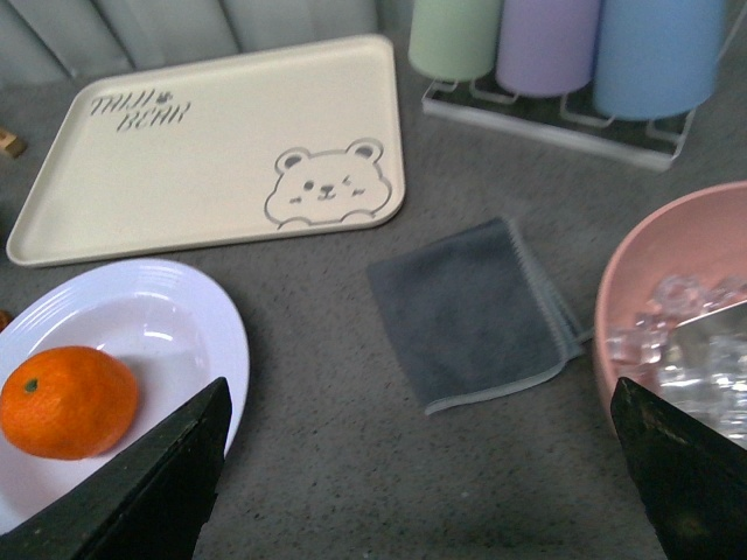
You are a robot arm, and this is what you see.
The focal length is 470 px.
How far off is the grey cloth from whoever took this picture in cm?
Approximately 33 cm
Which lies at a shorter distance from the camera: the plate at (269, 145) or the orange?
The orange
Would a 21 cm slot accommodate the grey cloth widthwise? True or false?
True
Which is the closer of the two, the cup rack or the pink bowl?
The pink bowl
